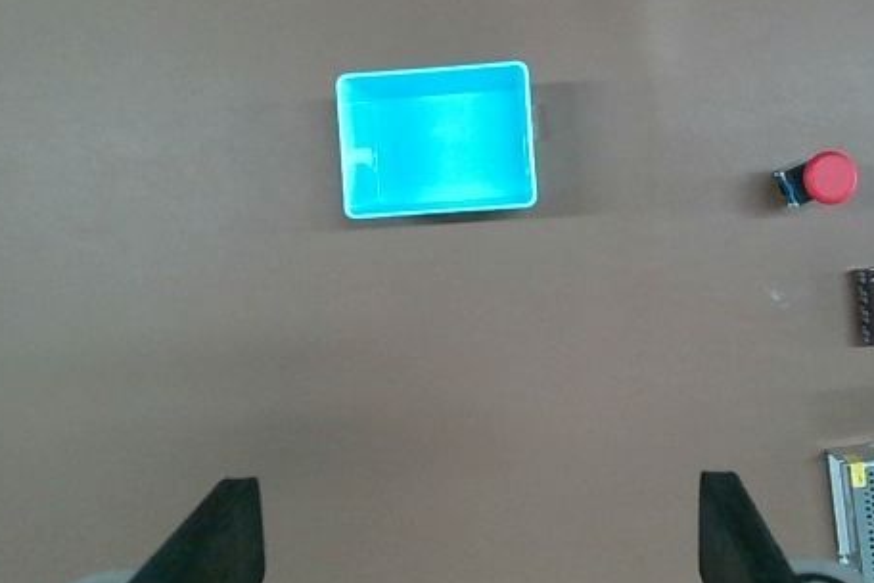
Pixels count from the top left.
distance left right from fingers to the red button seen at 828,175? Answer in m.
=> That's 0.225 m to the right.
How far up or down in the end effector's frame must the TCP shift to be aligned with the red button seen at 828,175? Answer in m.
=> Move the gripper 0.056 m up.
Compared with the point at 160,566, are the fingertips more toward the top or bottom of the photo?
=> The fingertips are nearer the top of the photo than the point at 160,566.
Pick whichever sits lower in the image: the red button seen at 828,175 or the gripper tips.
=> In the image, the gripper tips appear lower than the red button seen at 828,175.
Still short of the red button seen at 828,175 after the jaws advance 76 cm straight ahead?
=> Nope
